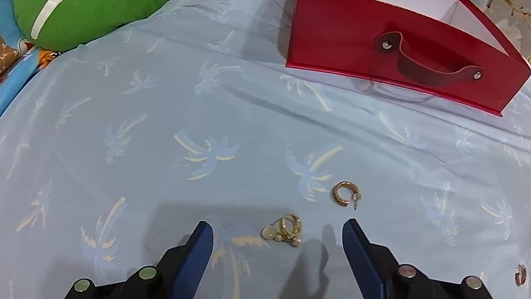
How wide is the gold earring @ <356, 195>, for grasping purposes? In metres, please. I'd put it at 0.020 metres.
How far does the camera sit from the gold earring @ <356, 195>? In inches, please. It's 6.3 inches away.
